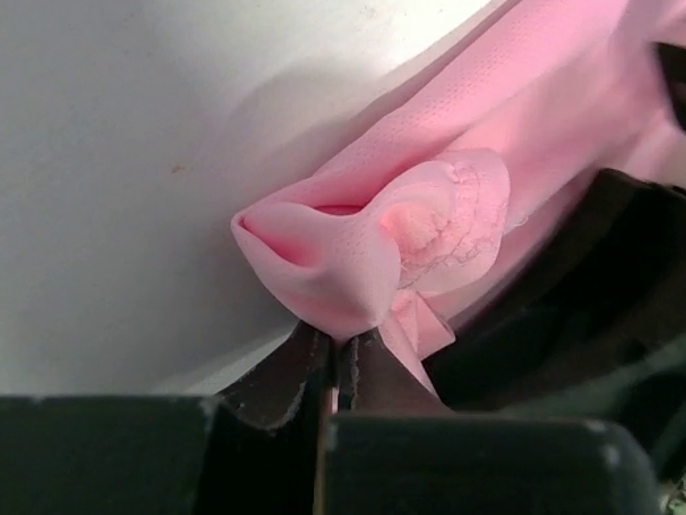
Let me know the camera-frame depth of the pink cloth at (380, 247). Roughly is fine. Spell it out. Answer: one hundred seventeen millimetres
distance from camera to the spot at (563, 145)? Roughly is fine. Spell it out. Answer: one hundred seventy millimetres
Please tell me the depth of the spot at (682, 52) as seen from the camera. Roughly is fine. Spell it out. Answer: one hundred forty-nine millimetres
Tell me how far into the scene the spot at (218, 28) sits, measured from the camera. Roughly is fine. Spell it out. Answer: ninety-two millimetres
